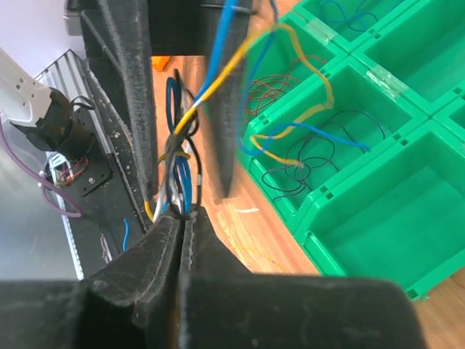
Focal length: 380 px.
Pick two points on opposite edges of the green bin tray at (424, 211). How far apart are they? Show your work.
True size ≈ 12.0 cm
Edges: (379, 156), (451, 274)
Size in pixels = √((451 - 379)² + (274 - 156)²) = 138 px
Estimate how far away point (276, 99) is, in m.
0.55
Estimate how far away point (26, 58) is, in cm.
85.0
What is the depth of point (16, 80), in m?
0.52
